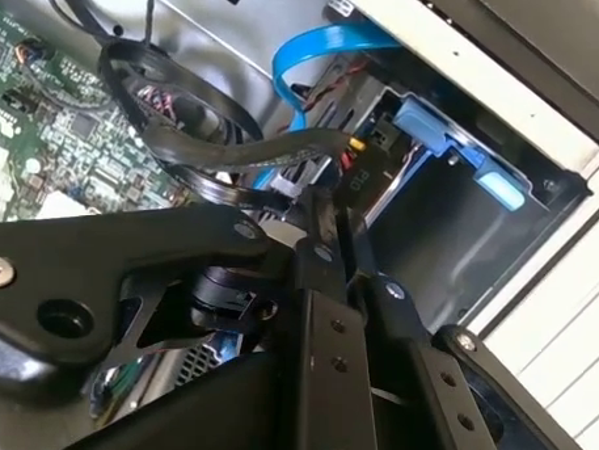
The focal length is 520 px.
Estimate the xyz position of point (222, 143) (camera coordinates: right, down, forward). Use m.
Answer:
(-0.045, -0.047, 0.304)

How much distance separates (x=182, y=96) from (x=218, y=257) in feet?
0.654

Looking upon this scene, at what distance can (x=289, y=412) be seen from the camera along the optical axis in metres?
0.075

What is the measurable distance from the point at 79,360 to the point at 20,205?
288 millimetres

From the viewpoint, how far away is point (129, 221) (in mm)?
97

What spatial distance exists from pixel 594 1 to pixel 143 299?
13.2cm

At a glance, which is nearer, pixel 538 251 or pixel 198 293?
pixel 198 293

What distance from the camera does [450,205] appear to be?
0.235 meters

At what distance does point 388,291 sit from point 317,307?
3.4 cm

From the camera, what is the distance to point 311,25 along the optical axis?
7.98 inches

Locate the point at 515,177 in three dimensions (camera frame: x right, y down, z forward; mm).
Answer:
(68, -15, 163)

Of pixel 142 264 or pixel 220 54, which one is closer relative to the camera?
pixel 142 264

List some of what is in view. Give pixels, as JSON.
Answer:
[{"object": "blue flat cable", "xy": [324, 43]}]

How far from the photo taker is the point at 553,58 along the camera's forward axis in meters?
0.137

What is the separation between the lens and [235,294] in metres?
0.109

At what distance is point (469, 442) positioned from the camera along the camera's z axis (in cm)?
7.7

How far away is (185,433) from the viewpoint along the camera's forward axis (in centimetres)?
6.9

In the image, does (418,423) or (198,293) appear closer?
(418,423)
